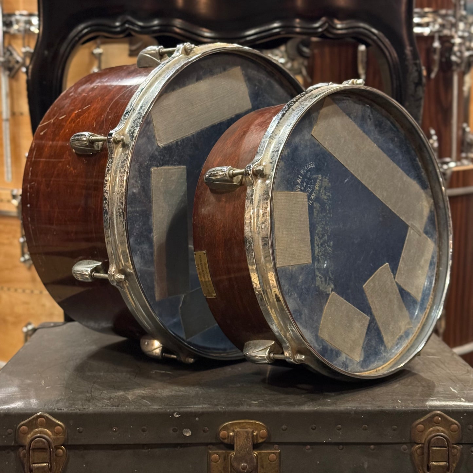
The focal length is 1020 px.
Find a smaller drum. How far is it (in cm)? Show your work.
Pixel: (325, 232)
Edge pixels: (311, 88), (339, 376)
Apparent size = √((339 − 311)² + (376 − 88)²) = 289 px
Real size ≈ 31.1 cm
Distance from the camera = focal length × real size / apparent size = 1020 × 31.1 / 289 = 109.8 cm
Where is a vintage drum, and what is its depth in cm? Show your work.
Pixel: (138, 190)
Edge pixels: (98, 329), (181, 45)
Apparent size = √((181 − 98)² + (329 − 45)²) = 296 px
Real size ≈ 32.8 cm
Distance from the camera = focal length × real size / apparent size = 1020 × 32.8 / 296 = 113.0 cm
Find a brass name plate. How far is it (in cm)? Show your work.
Pixel: (204, 274)
Edge pixels: (198, 251), (210, 297)
Apparent size = √((210 − 198)² + (297 − 251)²) = 48 px
Real size ≈ 5.1 cm
Distance from the camera = focal length × real size / apparent size = 1020 × 5.1 / 48 = 108.4 cm
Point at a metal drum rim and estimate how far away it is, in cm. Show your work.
Pixel: (120, 190)
Edge pixels: (136, 319), (179, 45)
Apparent size = √((179 − 136)² + (319 − 45)²) = 277 px
Real size ≈ 29.4 cm
Distance from the camera = focal length × real size / apparent size = 1020 × 29.4 / 277 = 108.3 cm
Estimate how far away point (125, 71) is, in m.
1.18
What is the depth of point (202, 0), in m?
1.30
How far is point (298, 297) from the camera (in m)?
1.06
